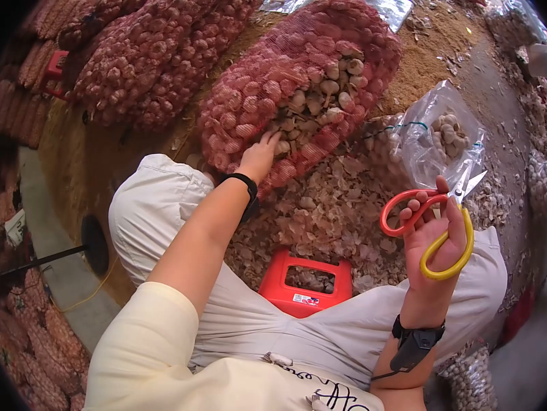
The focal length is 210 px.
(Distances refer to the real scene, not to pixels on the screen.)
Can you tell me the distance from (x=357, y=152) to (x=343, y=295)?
1.480 feet

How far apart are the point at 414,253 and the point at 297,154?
0.448 meters

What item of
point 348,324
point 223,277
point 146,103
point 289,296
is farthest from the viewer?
point 146,103

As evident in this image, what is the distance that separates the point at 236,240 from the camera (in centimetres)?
78.9

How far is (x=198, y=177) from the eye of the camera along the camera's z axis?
1.796 feet

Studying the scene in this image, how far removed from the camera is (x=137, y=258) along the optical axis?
32.1 centimetres

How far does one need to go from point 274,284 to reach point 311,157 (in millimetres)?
353

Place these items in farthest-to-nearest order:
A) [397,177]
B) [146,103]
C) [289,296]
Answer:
[146,103] > [397,177] > [289,296]

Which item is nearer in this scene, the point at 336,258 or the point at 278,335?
the point at 278,335

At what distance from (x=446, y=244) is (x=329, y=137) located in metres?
0.435

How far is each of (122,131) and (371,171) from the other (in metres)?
1.043

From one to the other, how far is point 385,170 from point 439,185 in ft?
1.190

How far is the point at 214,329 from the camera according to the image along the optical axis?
0.331 m

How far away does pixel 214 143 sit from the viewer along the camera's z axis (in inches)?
22.07

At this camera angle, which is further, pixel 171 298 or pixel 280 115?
pixel 280 115

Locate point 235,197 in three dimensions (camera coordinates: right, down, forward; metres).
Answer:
(-0.068, -0.014, 0.379)

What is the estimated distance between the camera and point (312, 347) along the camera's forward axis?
0.967ft

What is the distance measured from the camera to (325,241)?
70.1 centimetres

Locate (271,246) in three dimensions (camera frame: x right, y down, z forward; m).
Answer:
(-0.008, 0.151, 0.762)

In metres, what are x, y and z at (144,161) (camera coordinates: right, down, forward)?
(-0.341, -0.116, 0.474)

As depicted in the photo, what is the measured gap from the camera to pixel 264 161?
1.563 ft

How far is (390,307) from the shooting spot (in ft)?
0.975
